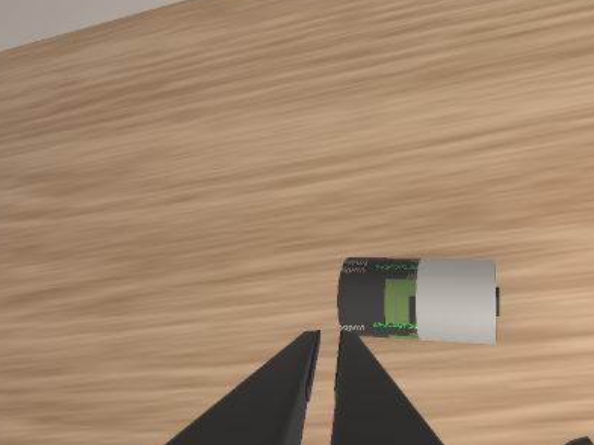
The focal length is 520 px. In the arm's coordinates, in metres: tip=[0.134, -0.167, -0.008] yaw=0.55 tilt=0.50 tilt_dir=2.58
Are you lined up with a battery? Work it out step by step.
Battery: at (419, 298)
Spot straight below the gripper: (368, 335)
Offset right in the picture ≈ 0.023 m
Offset up in the picture ≈ 0.013 m
Picture right, in the arm's axes = (cos(yaw), sin(yaw)) = (cos(0.55), sin(0.55)) = (0.853, 0.523)
Picture up, in the arm's axes = (-sin(yaw), cos(yaw)) = (-0.523, 0.853)
Move = offset right · picture right + offset up · picture up = 0.023 · (0.853, 0.523) + 0.013 · (-0.523, 0.853) = (0.013, 0.023) m
New position = tip + move = (0.134, -0.167) + (0.013, 0.023) = (0.147, -0.144) m
Length of the move = √(0.013² + 0.023²) = 0.026 m
Lined up (within 0.02 m)? 0.026 ≥ 0.02, so no
